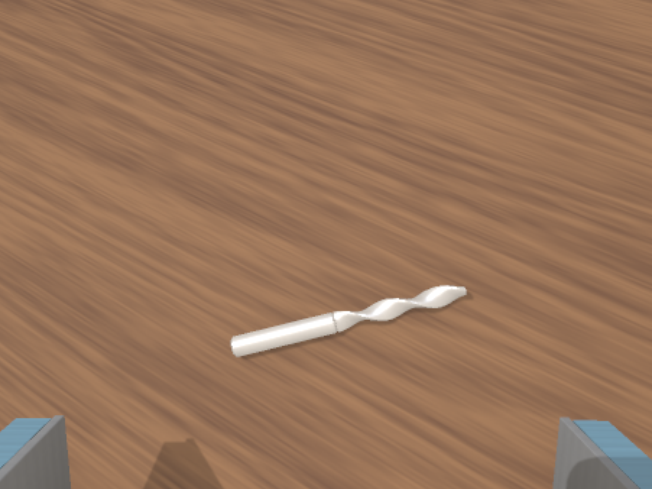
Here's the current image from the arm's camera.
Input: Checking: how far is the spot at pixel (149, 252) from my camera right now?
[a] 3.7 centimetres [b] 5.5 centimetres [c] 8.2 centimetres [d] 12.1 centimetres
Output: [d]
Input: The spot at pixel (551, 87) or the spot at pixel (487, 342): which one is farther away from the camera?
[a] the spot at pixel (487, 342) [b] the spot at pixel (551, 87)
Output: [b]
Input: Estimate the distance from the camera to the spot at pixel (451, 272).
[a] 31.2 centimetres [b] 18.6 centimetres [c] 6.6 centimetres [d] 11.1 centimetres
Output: [d]
